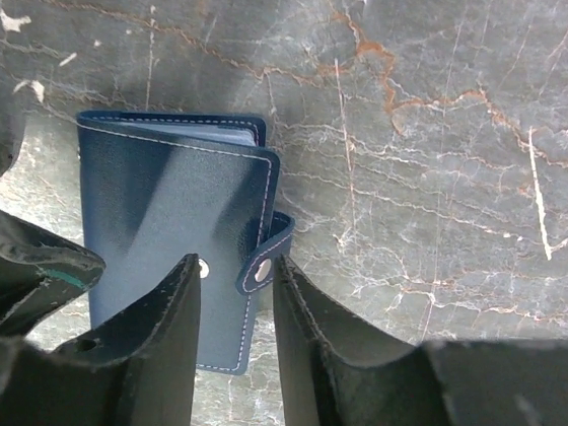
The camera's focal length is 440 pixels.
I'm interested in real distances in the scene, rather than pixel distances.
(1) What's the distance between point (x=345, y=371) and point (x=249, y=200)?
Solution: It comes to 0.116 m.
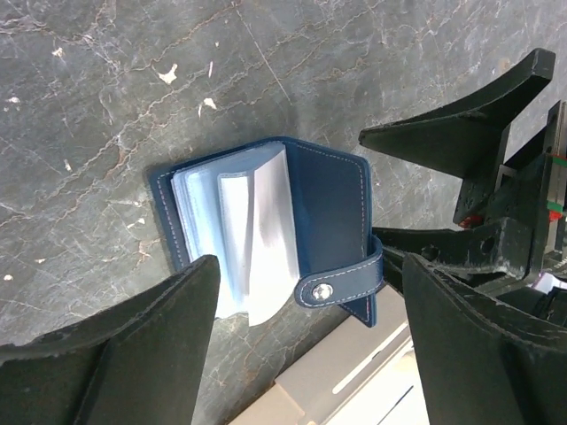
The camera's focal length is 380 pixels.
(2) What's the distance between point (x=540, y=243) and point (x=487, y=91)?
Solution: It comes to 0.101 m.
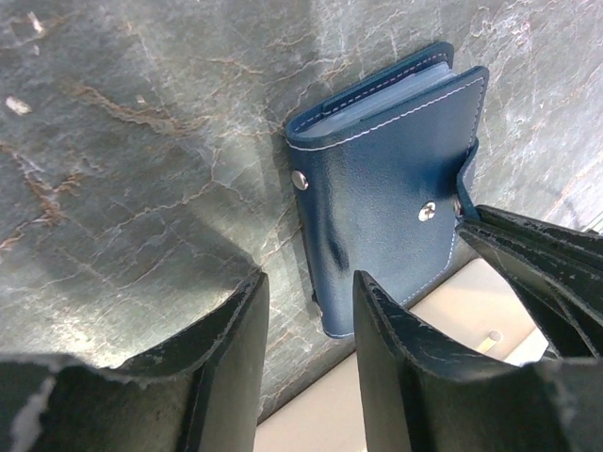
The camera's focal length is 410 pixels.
(3) What's the distance between point (x=34, y=345) and point (x=466, y=358)?
Solution: It comes to 0.108 m.
